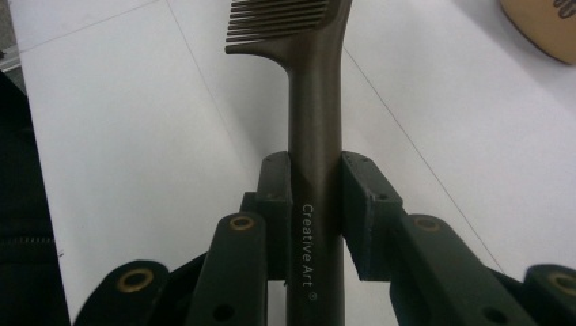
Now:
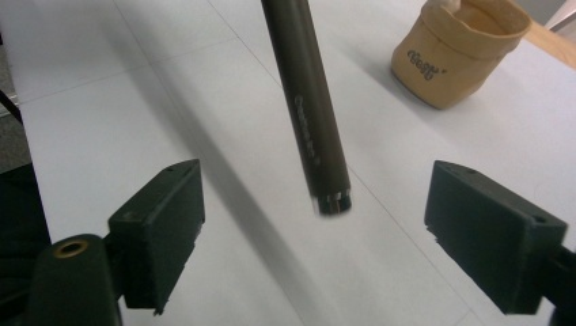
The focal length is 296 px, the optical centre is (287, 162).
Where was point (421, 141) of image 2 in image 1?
[530, 115]
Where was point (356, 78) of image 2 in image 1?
[440, 14]
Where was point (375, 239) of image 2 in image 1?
hidden
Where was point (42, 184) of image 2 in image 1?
[45, 154]
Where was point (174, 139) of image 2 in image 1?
[191, 102]
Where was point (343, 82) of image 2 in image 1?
[419, 20]
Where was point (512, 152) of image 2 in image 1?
out of view
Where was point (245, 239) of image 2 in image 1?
hidden
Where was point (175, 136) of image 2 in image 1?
[193, 98]
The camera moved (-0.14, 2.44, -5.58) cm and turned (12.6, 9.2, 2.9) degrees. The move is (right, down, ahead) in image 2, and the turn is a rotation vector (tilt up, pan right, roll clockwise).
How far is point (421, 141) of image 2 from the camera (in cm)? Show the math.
Match in image 1: (530, 115)
Lens distortion: small
With the camera's turn undone = (530, 115) rotated by (-12.6, -9.2, -2.9) degrees = (456, 172)
Parallax in x = 456 − 421 = 35 px
Pixels from centre = 456 − 287 = 169 px
Depth = (focal length × move right − pixels from centre × move ahead) / parallax = (296 × (-0.14) − 169 × (-5.58)) / 35 = (-41.44 − (-943.02)) / 35 = 901.58 / 35 = 25.8 cm
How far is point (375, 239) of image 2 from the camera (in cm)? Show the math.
Match in image 1: hidden, so can't triangulate
Depth ≈ 20.2 cm
